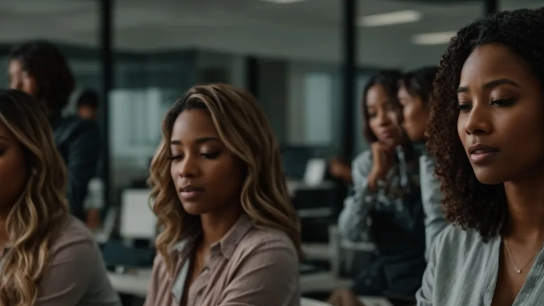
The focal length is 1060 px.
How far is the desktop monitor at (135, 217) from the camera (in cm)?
573.4
